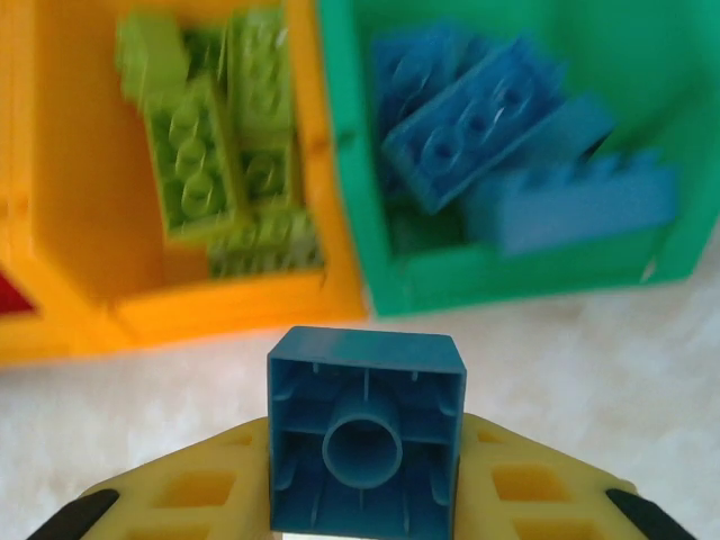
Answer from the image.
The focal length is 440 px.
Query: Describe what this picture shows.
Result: A yellow gripper holds a blue toy brick in front of an orange bin of lime green bricks and a green bin of blue bricks on a pale surface.
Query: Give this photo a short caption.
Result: Sorting toy bricks by colour
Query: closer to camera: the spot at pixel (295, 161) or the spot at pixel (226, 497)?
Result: the spot at pixel (226, 497)
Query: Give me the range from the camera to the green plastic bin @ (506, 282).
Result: around 6.5 inches
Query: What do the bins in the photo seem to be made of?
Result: Plastic
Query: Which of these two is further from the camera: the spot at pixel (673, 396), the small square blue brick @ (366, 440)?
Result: the spot at pixel (673, 396)
